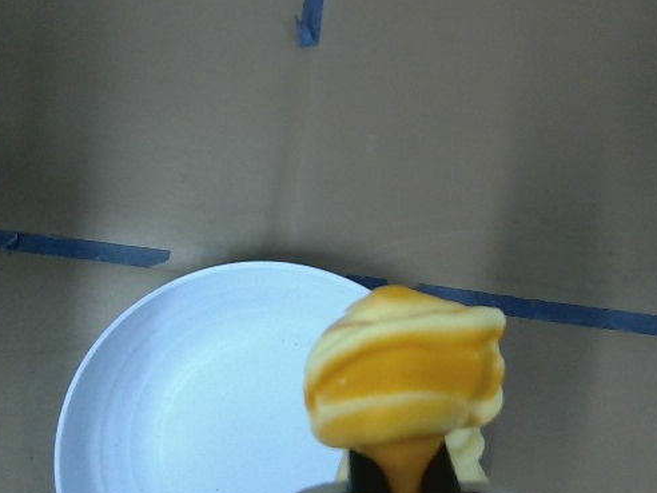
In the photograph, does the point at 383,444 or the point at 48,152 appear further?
the point at 48,152

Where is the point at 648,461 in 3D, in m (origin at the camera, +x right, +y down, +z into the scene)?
(0.164, 0.111, 0.316)

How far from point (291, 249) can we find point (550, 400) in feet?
0.503

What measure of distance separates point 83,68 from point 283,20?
104 mm

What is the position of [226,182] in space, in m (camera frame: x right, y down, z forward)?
(-0.052, -0.033, 0.316)

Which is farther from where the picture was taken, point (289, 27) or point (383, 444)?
point (289, 27)

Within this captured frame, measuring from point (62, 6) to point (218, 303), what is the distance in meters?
0.169

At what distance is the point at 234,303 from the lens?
1.017 ft

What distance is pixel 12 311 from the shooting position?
12.89 inches

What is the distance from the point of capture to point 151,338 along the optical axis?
1.018 ft

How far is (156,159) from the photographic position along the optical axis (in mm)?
317

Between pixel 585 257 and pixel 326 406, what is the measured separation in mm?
211

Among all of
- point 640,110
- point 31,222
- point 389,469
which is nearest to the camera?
point 389,469

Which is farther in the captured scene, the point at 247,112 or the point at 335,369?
the point at 247,112

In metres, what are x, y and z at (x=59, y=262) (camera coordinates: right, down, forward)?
(-0.138, 0.008, 0.324)

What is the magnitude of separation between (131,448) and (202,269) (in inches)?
3.87

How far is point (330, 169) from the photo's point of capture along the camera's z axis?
1.026ft

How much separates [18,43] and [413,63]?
7.86 inches

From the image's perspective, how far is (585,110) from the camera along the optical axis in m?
0.304

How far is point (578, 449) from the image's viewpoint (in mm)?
317

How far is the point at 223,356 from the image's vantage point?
0.321 m

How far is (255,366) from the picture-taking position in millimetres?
321

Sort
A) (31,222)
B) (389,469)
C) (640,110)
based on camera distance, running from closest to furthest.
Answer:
1. (389,469)
2. (640,110)
3. (31,222)
